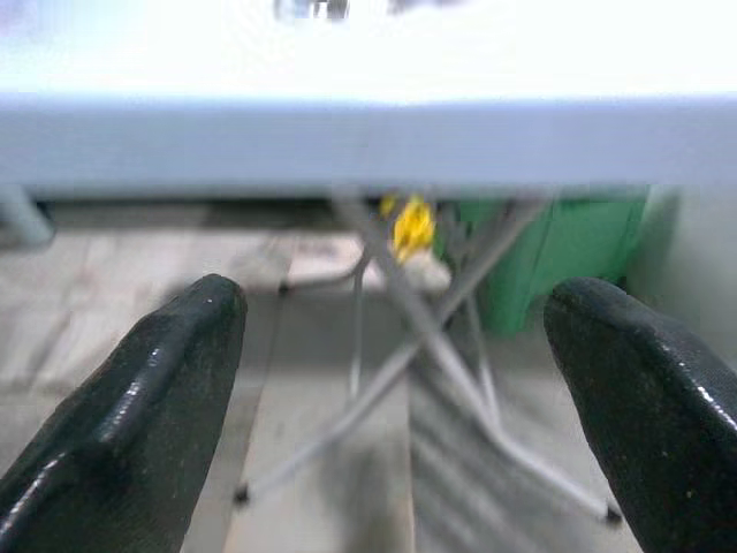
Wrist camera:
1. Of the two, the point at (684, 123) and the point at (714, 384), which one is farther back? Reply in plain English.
Farther: the point at (684, 123)
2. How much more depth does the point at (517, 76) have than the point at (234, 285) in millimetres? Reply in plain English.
82 millimeters.
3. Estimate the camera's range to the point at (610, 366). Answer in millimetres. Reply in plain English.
78 millimeters.
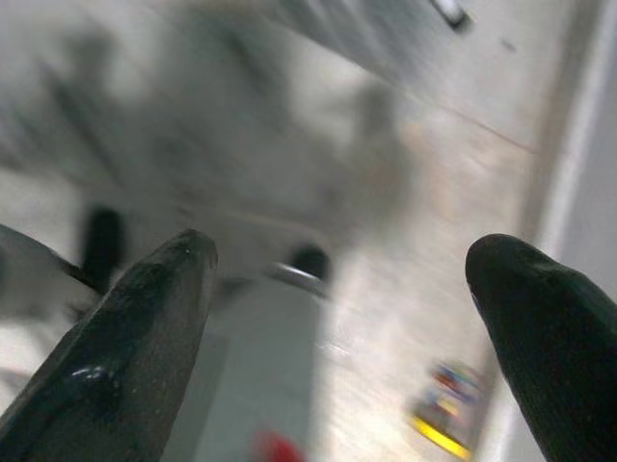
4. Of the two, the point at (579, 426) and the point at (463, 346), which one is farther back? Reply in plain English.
Farther: the point at (463, 346)
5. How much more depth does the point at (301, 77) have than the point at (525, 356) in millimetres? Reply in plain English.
546 millimeters.
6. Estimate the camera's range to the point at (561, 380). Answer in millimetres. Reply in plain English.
67 millimeters.
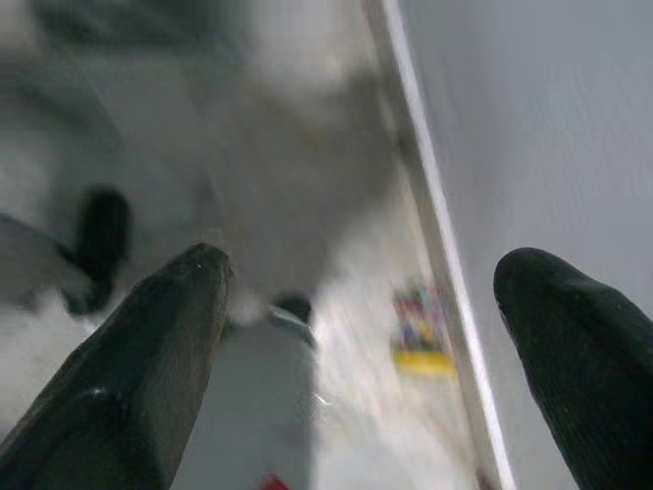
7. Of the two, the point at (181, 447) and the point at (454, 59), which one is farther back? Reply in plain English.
Farther: the point at (454, 59)
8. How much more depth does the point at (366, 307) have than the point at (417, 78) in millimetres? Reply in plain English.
105 millimeters.
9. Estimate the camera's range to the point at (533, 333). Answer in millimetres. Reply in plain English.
85 millimeters.
